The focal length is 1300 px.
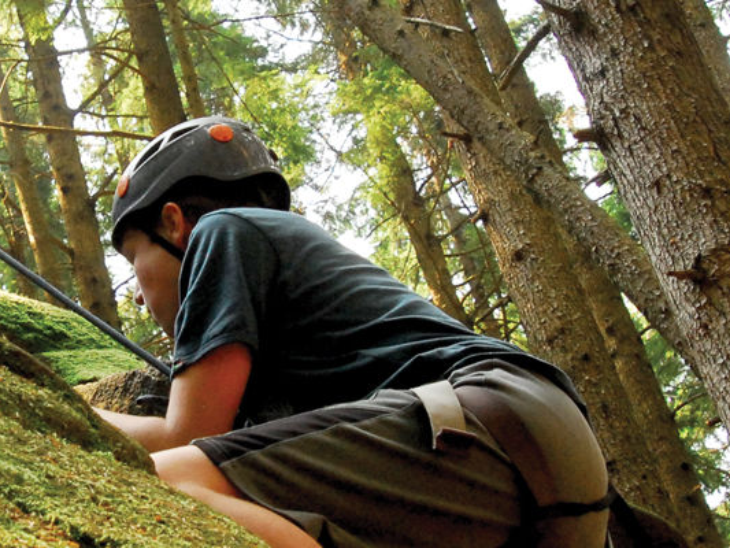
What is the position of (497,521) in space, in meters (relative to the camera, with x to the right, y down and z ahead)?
(0.26, 0.50, 2.71)

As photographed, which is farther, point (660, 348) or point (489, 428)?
point (660, 348)

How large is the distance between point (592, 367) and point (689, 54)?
362 cm

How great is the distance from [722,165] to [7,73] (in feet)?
23.0

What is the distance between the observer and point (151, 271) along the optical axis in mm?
3599

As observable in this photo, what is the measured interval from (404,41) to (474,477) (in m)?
3.37

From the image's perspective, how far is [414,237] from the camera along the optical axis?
441 inches

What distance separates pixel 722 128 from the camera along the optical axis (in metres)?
4.95

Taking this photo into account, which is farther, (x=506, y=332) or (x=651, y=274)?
(x=506, y=332)

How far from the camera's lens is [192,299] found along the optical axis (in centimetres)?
290

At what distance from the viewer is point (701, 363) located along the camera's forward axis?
4.90 m

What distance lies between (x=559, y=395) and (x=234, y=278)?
0.75m

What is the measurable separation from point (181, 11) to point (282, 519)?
8.45 metres

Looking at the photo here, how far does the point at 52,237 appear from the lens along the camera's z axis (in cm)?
1125

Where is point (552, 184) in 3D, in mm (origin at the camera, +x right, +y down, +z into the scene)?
(757, -369, 5505)

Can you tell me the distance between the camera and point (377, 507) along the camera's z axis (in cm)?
260

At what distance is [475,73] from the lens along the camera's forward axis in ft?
26.1

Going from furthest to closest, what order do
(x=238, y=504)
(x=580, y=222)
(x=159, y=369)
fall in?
(x=580, y=222) → (x=159, y=369) → (x=238, y=504)

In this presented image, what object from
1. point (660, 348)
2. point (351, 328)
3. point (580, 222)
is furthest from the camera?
point (660, 348)

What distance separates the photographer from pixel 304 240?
3.18 meters

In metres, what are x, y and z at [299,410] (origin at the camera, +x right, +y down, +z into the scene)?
(-0.16, 0.32, 3.06)

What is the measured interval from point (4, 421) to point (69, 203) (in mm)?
8977
